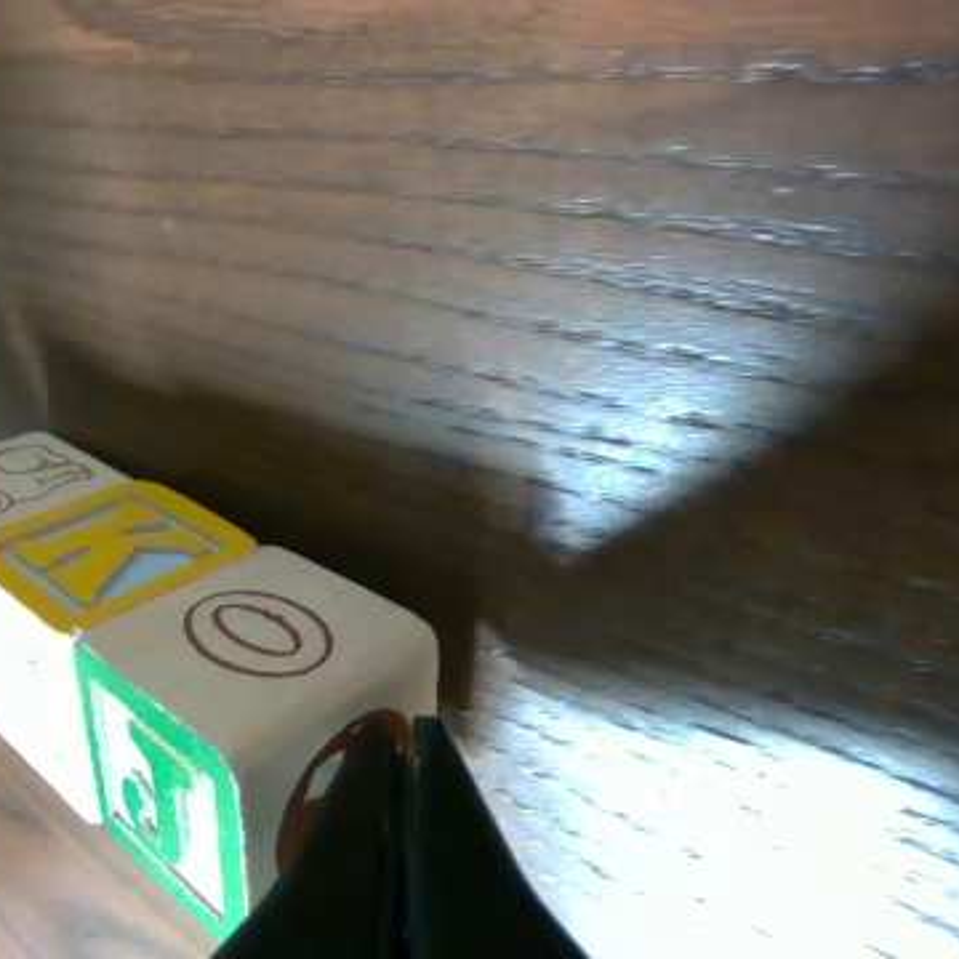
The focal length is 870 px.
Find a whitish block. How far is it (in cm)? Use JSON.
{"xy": [238, 675], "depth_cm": 9.2}
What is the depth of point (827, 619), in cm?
7.8
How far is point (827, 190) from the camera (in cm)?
6.7
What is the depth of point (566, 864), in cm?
10.9
